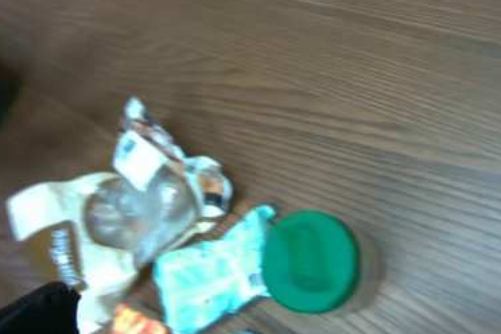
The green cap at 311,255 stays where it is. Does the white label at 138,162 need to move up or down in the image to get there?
down

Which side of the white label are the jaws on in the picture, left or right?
right

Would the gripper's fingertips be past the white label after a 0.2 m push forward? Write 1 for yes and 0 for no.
0

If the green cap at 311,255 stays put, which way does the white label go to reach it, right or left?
right

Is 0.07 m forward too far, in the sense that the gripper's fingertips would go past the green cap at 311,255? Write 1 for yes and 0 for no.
0

